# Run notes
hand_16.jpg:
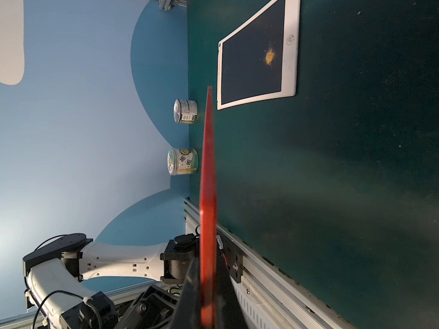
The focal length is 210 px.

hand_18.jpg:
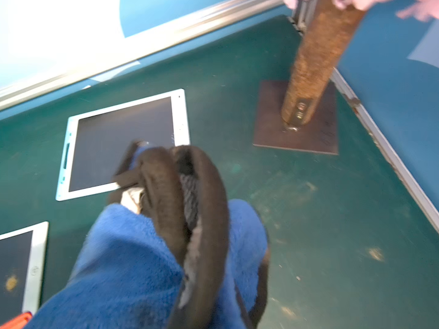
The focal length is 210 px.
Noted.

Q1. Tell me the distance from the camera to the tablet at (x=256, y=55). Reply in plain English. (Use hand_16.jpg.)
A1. Measured from the camera, the tablet at (x=256, y=55) is 386 mm away.

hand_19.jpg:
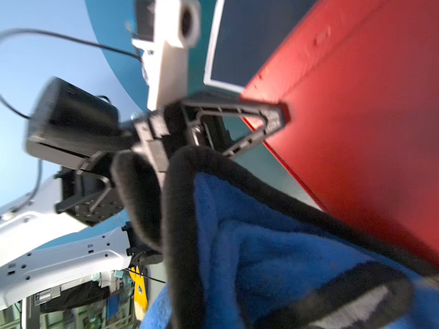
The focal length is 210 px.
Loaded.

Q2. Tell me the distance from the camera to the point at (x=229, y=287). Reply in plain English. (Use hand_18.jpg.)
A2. Looking through the camera, the point at (x=229, y=287) is about 75 mm away.

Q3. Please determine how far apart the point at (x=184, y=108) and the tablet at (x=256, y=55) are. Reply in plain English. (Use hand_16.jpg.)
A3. Between the point at (x=184, y=108) and the tablet at (x=256, y=55), the distance is 322 mm.

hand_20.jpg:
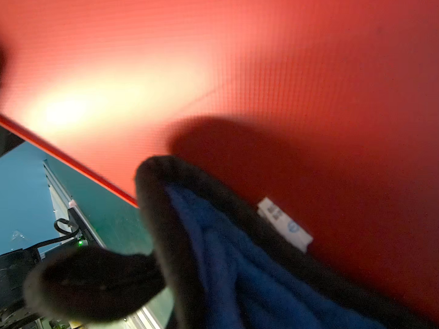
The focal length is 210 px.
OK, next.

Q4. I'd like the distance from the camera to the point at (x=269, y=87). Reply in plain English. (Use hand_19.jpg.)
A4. By my estimate, the point at (x=269, y=87) is 152 mm from the camera.

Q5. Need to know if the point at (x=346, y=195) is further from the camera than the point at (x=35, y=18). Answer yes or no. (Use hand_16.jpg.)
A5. No.

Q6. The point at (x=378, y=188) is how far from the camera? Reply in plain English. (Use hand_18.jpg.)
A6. The point at (x=378, y=188) sits 350 mm from the camera.

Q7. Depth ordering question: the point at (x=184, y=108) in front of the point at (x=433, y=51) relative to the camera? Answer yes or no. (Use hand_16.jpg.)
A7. No.

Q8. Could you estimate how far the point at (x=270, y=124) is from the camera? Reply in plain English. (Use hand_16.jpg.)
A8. The distance from the camera to the point at (x=270, y=124) is 362 mm.

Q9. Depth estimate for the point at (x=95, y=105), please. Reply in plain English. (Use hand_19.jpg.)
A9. The distance from the camera to the point at (x=95, y=105) is 177 mm.

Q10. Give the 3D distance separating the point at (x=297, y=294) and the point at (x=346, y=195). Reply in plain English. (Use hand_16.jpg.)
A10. As the crow flies, the point at (x=297, y=294) to the point at (x=346, y=195) is 168 mm.

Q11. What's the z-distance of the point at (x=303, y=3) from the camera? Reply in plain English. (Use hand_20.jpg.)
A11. Looking through the camera, the point at (x=303, y=3) is about 41 mm away.

